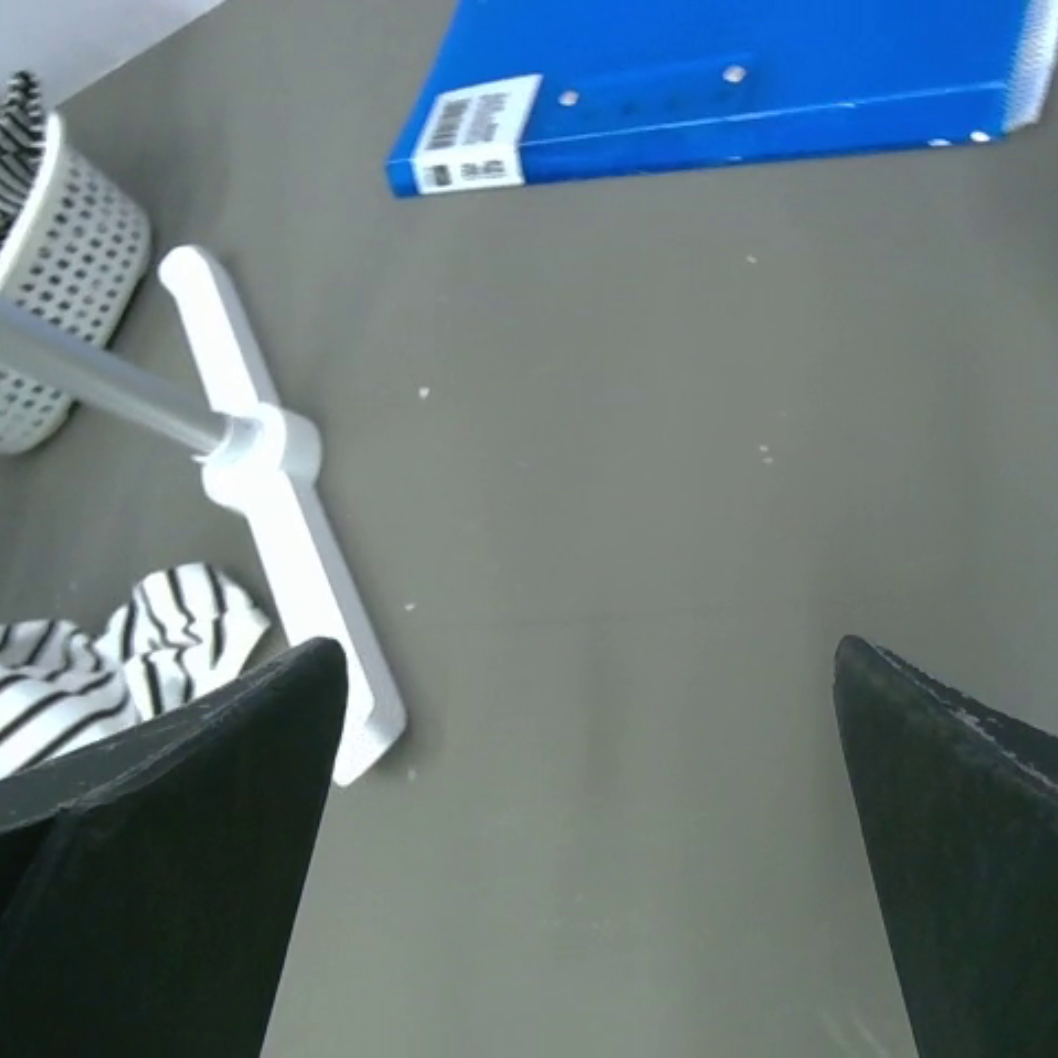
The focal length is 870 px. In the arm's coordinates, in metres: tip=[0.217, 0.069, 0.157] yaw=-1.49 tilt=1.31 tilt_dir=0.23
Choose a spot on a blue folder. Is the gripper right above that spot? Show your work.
Blue folder: pixel (545, 89)
Going straight down, the gripper lands at: (836, 761)
Gap right in the picture ≈ -0.102 m
Gap up in the picture ≈ 0.326 m
Picture right, in the arm's axes = (cos(yaw), sin(yaw)) = (cos(-1.49), sin(-1.49)) = (0.081, -0.997)
Picture up, in the arm's axes = (-sin(yaw), cos(yaw)) = (0.997, 0.081)
Move = gap right × picture right + gap up × picture up = -0.102 × (0.081, -0.997) + 0.326 × (0.997, 0.081) = (0.317, 0.128) m
Target = tip + move = (0.217, 0.069) + (0.317, 0.128) = (0.534, 0.197) m
Distance to move = √(0.317² + 0.128²) = 0.342 m
Lined up (within 0.02 m)? 0.342 ≥ 0.02, so no
